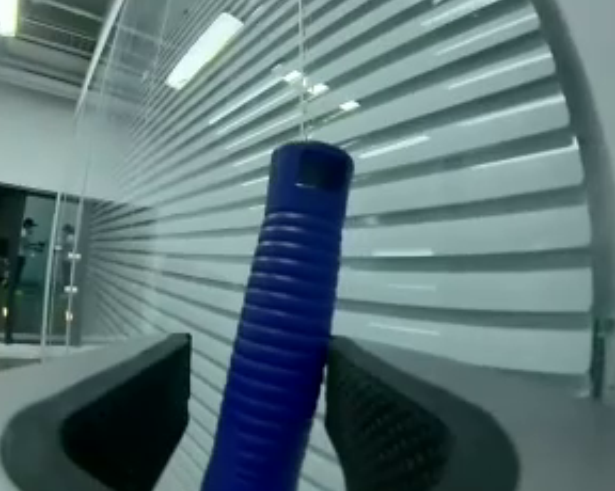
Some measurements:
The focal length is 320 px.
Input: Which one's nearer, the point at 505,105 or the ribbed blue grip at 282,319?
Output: the ribbed blue grip at 282,319
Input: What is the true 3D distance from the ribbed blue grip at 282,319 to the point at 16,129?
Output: about 4053 millimetres
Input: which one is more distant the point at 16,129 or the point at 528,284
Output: the point at 16,129
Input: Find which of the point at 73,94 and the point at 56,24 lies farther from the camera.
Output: the point at 73,94
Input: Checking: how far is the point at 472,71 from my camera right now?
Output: about 135 millimetres
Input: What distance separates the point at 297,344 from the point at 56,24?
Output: about 3759 millimetres
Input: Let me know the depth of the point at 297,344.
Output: about 93 millimetres
